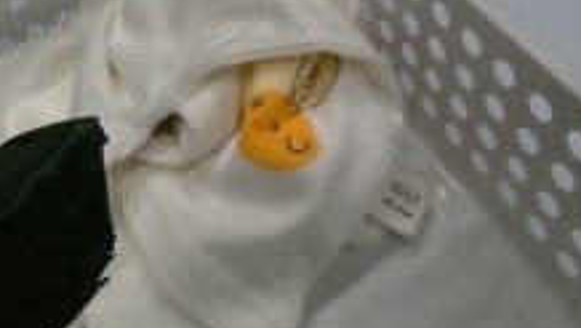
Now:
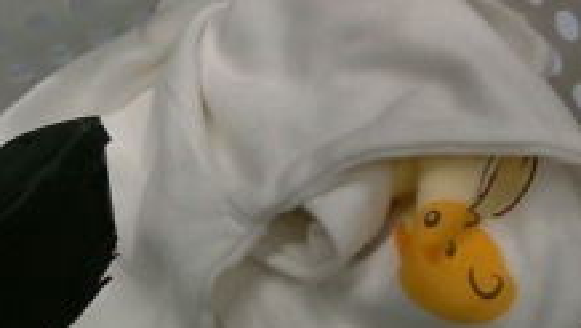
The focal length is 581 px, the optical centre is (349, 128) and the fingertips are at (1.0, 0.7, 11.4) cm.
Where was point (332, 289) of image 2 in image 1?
[199, 171]
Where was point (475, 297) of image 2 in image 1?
[289, 152]
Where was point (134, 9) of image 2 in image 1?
[61, 7]
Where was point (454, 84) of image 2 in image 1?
[276, 16]
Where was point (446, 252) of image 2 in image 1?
[270, 126]
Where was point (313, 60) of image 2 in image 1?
[187, 21]
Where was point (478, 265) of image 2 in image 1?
[294, 134]
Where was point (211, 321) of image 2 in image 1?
[114, 208]
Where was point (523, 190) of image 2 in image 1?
[330, 85]
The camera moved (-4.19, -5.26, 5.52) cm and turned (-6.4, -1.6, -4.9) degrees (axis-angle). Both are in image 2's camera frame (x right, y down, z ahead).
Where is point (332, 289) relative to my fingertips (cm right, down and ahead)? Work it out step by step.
Same point in image 1: (199, 171)
Lens distortion: small
Without the rotation = (199, 171) rotated by (6.4, 1.6, 4.9) degrees = (216, 94)
Parallax in y = 94 - 289 = -195 px
Pixels from centre = 94 - 128 = -34 px
Depth = (focal length × move down - pixels from centre × move ahead) / parallax = (581 × (-5.26) - (-34) × 5.52) / (-195) = (-3056.06 - (-187.68)) / (-195) = -2868.38 / (-195) = 14.7 cm
Right of the camera = (x - centre x) × depth / focal length = (332 - 349) × 14.7 / 581 = -0.4 cm
Down from the camera = (y - centre y) × depth / focal length = (289 - 128) × 14.7 / 581 = 4.1 cm
From the fingertips = (right, down, depth) - fingertips = (-0.4, 4.1, 14.7) - (1.0, 0.7, 11.4) = (-1.4, 3.4, 3.3) cm
Between the fingers? no
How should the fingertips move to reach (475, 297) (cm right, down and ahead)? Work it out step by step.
Same point in image 1: (289, 152)
Lens distortion: small
Without the rotation = (289, 152) rotated by (6.4, 1.6, 4.9) degrees = (306, 83)
Parallax in y = 83 - 297 = -214 px
Pixels from centre = 83 - 128 = -45 px
Depth = (focal length × move down - pixels from centre × move ahead) / parallax = (581 × (-5.26) - (-45) × 5.52) / (-214) = (-3056.06 - (-248.4)) / (-214) = -2807.66 / (-214) = 13.1 cm
Right of the camera = (x - centre x) × depth / focal length = (475 - 349) × 13.1 / 581 = 2.8 cm
Down from the camera = (y - centre y) × depth / focal length = (297 - 128) × 13.1 / 581 = 3.8 cm
From the fingertips = (right, down, depth) - fingertips = (2.8, 3.8, 13.1) - (1.0, 0.7, 11.4) = (1.8, 3.1, 1.7) cm
Between the fingers? no
